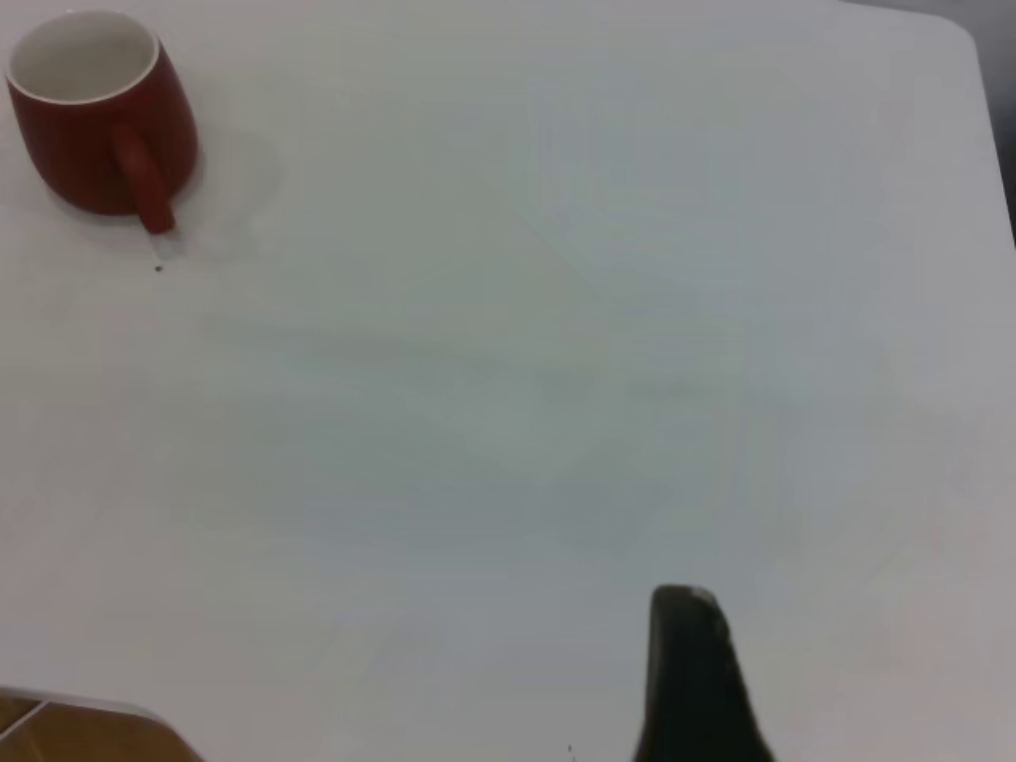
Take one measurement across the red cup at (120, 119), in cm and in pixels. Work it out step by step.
Real span ≈ 9.0 cm
Edge pixels: (30, 156), (183, 95)
Span in pixels = √((183 − 30)² + (156 − 95)²) = 165 px
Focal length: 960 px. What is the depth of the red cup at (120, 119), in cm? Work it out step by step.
Distance from the camera = focal length × real span ÷ span in pixels = 960 × 9.0 ÷ 165 = 52.4 cm
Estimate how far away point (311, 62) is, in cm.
65.4
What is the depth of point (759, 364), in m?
0.55
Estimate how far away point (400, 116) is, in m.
0.63
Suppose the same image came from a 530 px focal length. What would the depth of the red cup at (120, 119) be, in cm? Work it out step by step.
Distance from the camera = focal length × real span ÷ span in pixels = 530 × 9.0 ÷ 165 = 28.9 cm
